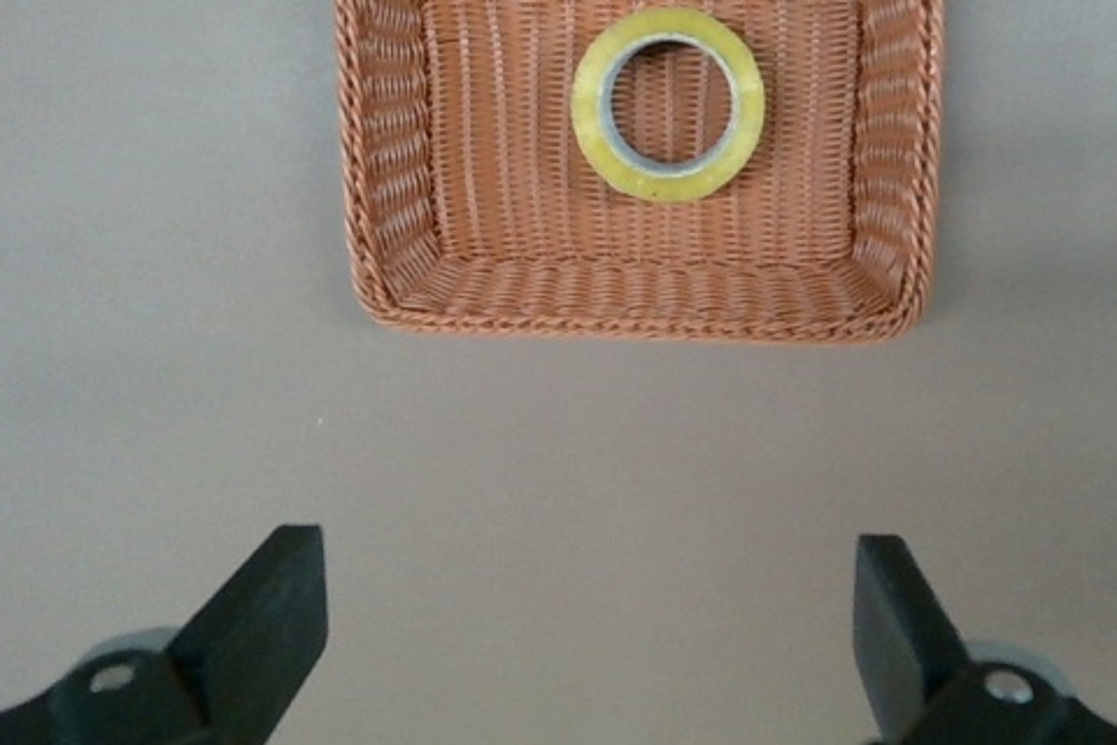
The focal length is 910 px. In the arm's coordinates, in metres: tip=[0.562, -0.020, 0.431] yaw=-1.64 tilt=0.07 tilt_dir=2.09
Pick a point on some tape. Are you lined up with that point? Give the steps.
Tape: at (669, 105)
Where the gripper would land: (674, 255)
Gap right in the image: about -0.002 m
Gap up in the image: about 0.095 m
Image right, in the arm's axes = (cos(yaw), sin(yaw)) = (cos(-1.64), sin(-1.64)) = (-0.069, -0.998)
Image up, in the arm's axes = (-sin(yaw), cos(yaw)) = (0.998, -0.069)
Move = gap right * image right + gap up * image up = -0.002 * (-0.069, -0.998) + 0.095 * (0.998, -0.069) = (0.095, -0.005) m
Goal = tip + move = (0.562, -0.020) + (0.095, -0.005) = (0.657, -0.025) m
Distance to move = sqrt(0.095^2 + (-0.005)^2) = 0.095 m
Lined up (within 0.02 m)? 0.095 >= 0.02, so no
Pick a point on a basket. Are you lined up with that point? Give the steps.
Basket: at (396, 115)
Where the gripper would land: (674, 255)
Gap right in the image: about -0.168 m
Gap up in the image: about 0.093 m
Image right, in the arm's axes = (cos(yaw), sin(yaw)) = (cos(-1.64), sin(-1.64)) = (-0.069, -0.998)
Image up, in the arm's axes = (-sin(yaw), cos(yaw)) = (0.998, -0.069)
Move = gap right * image right + gap up * image up = -0.168 * (-0.069, -0.998) + 0.093 * (0.998, -0.069) = (0.104, 0.161) m
Goal = tip + move = (0.562, -0.020) + (0.104, 0.161) = (0.666, 0.141) m
Distance to move = sqrt(0.104^2 + 0.161^2) = 0.192 m
Lined up (within 0.02 m)? 0.192 >= 0.02, so no
